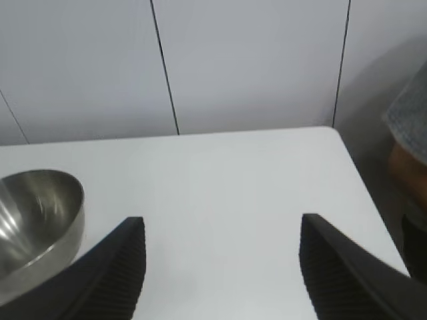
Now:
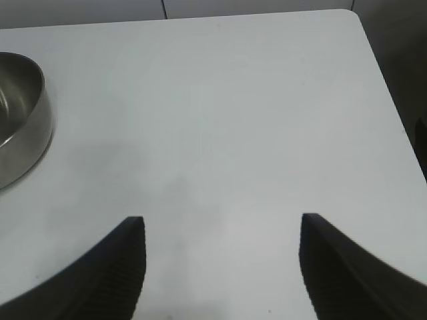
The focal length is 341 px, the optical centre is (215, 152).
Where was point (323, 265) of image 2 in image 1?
on the gripper
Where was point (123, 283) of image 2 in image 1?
on the gripper
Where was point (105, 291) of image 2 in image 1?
on the gripper
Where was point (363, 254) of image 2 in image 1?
on the gripper
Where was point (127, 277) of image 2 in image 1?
on the gripper
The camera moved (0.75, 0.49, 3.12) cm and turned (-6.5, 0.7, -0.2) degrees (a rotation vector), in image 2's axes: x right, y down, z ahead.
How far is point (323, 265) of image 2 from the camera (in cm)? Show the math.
Match in image 1: it moves with the camera, so can't triangulate
Depth: about 9.9 cm
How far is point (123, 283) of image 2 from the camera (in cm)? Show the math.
Match in image 1: it moves with the camera, so can't triangulate
Depth: about 9.8 cm
